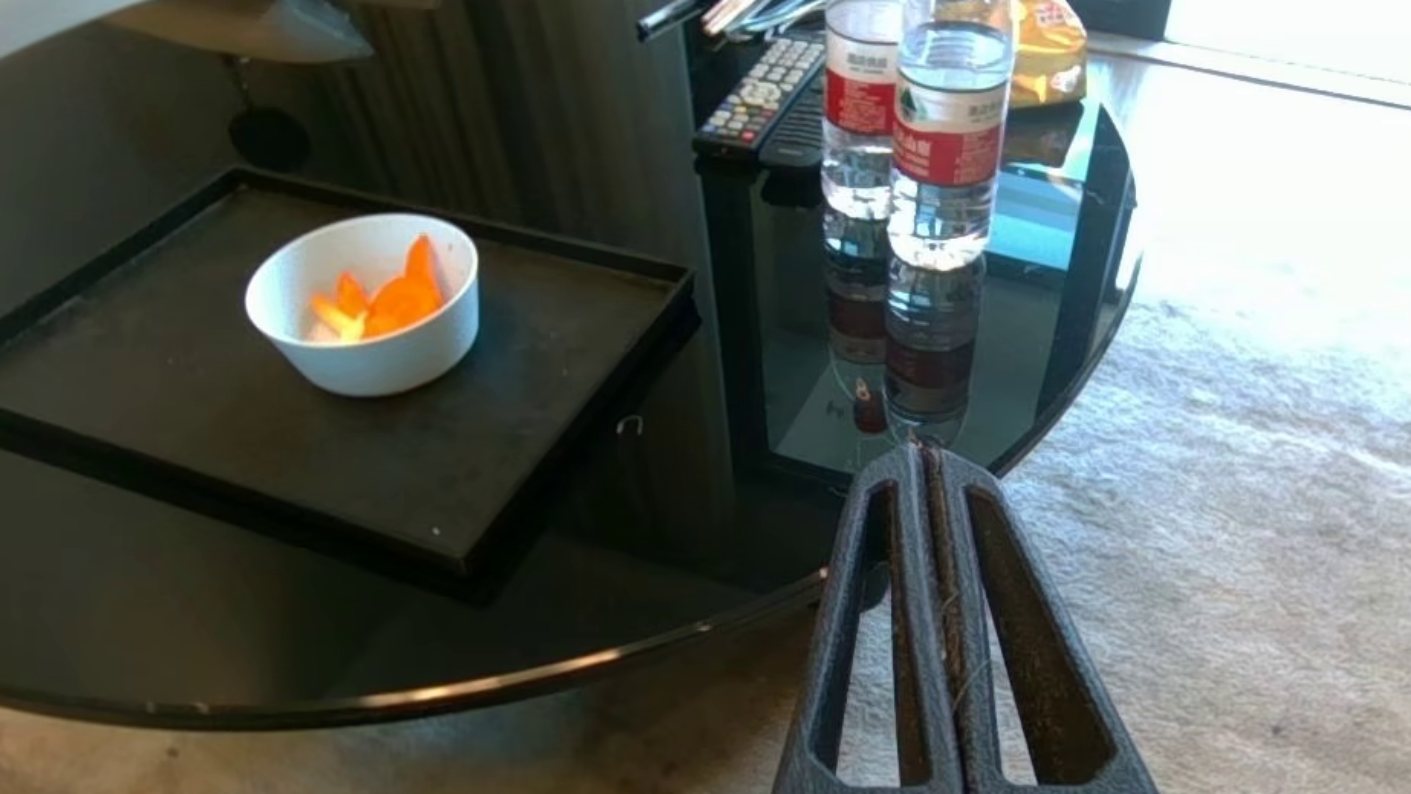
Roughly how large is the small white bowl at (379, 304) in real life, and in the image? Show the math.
True size ≈ 12.5 cm
Endpoints: (245, 304), (477, 304)
Size in the image = 477 - 245 = 232 px
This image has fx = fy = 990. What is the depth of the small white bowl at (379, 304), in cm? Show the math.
Distance from the camera = focal length * true size / size in the image = 990 * 12.5 / 232 = 53.3 cm
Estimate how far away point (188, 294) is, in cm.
60.7
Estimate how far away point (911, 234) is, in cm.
60.7
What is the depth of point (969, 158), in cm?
57.1
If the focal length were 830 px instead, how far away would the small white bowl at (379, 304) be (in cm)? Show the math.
Distance from the camera = focal length * true size / size in the image = 830 * 12.5 / 232 = 44.7 cm
